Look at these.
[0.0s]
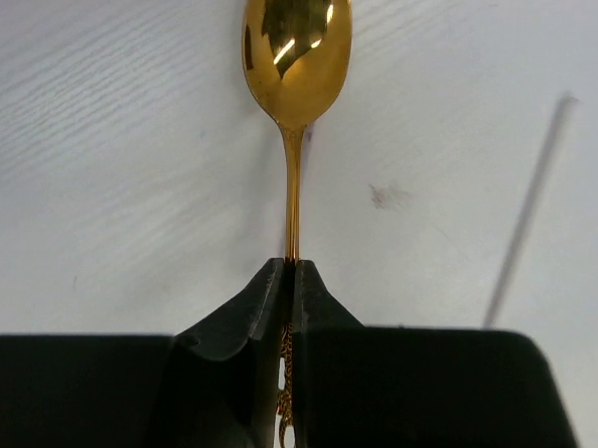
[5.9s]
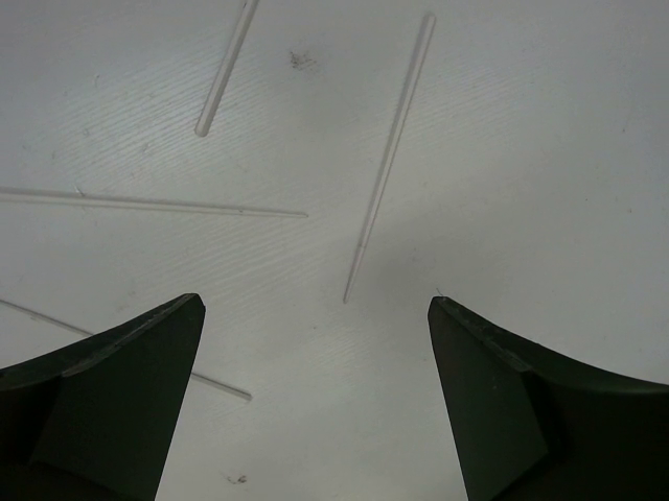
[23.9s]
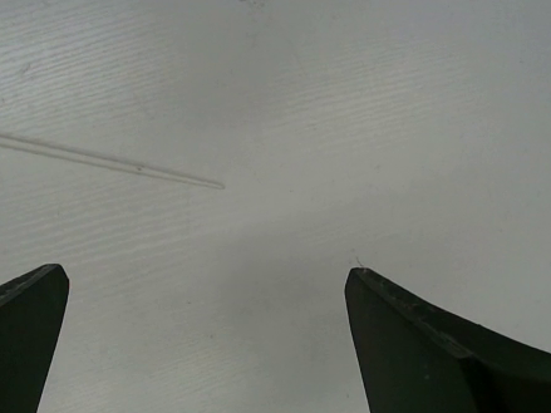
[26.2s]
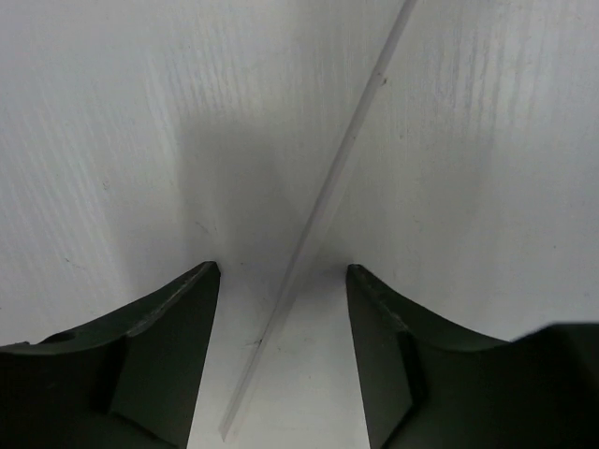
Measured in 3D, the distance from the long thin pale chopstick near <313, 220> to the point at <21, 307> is 133mm.
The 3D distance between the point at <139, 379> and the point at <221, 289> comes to 79mm.
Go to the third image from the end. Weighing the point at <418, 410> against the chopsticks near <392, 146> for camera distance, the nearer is the chopsticks near <392, 146>.
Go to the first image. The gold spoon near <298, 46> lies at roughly 135mm from the camera.
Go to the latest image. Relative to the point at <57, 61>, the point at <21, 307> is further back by 39mm.
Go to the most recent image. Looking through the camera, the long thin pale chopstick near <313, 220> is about 143mm away.
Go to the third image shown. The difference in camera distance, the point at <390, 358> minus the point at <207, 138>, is -179mm.
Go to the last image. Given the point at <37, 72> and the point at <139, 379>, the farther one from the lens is the point at <37, 72>.
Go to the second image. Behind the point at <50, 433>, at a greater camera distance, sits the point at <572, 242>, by 281mm.
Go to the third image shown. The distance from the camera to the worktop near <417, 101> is 321mm.
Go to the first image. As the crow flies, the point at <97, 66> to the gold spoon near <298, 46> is 77mm.
